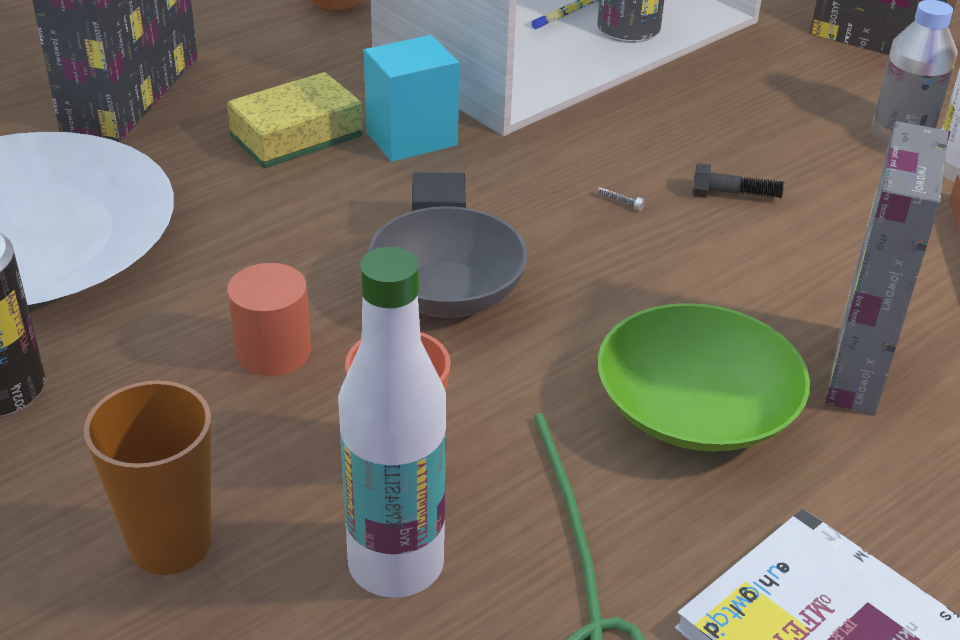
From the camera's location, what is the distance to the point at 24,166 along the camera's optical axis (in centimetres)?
112.3

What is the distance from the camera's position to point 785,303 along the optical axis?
1.021 m

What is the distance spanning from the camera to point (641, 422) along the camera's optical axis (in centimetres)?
86.2

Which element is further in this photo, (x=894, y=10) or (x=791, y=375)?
(x=894, y=10)

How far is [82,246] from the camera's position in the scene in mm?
1048

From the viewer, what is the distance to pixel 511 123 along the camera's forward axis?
1.205 metres

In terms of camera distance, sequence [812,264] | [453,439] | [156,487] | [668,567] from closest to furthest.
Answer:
[156,487] < [668,567] < [453,439] < [812,264]

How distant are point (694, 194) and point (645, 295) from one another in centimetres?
15.0

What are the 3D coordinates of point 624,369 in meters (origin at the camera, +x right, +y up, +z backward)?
(0.104, -0.036, -0.934)

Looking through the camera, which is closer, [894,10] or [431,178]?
[431,178]

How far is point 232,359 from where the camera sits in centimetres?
95.3

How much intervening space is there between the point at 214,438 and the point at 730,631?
1.206 feet

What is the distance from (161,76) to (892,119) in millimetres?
684

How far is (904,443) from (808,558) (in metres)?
0.151

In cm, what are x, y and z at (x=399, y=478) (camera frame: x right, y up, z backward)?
(-4.5, -8.8, -72.3)

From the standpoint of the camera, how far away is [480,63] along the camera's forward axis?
3.883ft

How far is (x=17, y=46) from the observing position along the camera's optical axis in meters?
1.311
